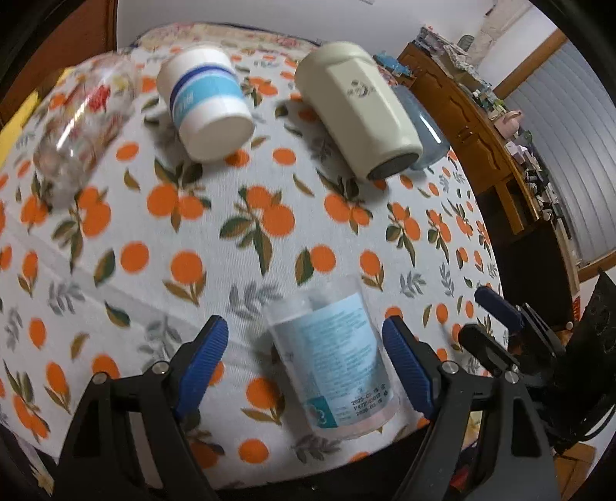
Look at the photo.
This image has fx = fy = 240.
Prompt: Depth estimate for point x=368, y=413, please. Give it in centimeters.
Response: Looks like 9.3 cm.

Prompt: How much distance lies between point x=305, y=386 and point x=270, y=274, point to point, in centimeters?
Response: ~7.5 cm

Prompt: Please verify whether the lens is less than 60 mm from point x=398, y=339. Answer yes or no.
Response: No

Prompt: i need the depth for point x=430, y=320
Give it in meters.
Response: It's about 0.196 m away.

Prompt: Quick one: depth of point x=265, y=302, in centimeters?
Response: The depth is 14.5 cm.

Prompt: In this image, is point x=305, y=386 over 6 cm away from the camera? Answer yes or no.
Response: Yes

